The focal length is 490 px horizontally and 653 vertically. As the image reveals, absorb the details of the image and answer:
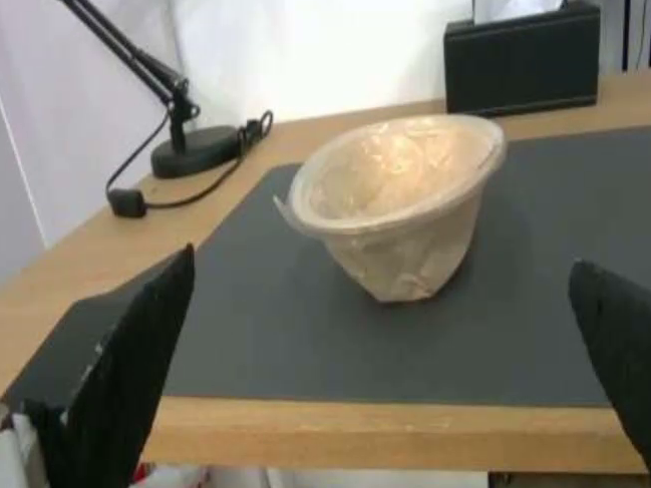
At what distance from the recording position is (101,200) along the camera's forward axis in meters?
1.050

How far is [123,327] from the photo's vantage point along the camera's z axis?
0.311ft

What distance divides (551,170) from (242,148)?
456 mm

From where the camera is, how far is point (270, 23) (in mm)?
873

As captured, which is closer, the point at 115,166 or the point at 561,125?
the point at 561,125

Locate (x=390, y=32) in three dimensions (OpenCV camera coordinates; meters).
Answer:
(0.111, -0.266, 0.828)

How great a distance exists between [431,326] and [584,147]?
0.307 metres

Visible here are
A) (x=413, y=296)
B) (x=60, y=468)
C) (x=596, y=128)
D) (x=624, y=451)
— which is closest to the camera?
(x=60, y=468)

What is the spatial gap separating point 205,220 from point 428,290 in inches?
12.51

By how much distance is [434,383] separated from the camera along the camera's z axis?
0.920ft

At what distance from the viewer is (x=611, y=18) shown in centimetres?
246.9

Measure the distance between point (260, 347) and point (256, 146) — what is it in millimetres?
492

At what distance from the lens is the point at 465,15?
796 mm

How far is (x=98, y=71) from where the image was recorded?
964 mm

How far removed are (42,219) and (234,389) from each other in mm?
980

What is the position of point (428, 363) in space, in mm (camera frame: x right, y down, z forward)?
(64, 55, 295)

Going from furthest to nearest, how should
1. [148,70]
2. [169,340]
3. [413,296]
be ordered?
1. [148,70]
2. [413,296]
3. [169,340]

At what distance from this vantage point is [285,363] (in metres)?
0.325

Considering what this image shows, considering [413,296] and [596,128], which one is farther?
[596,128]

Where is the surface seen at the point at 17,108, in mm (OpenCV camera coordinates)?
(-637, -209, 1034)

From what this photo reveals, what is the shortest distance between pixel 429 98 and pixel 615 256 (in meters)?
0.534

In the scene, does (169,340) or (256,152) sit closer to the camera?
(169,340)

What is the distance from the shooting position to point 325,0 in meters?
0.839
